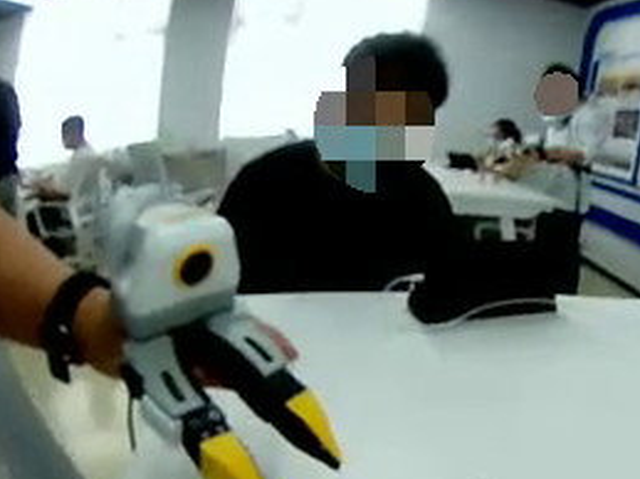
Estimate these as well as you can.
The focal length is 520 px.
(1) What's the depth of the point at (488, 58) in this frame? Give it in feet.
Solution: I'd say 14.6 feet.
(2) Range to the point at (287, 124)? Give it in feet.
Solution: I'd say 15.5 feet.
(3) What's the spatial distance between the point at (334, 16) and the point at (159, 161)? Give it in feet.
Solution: Around 8.3 feet, point to point.
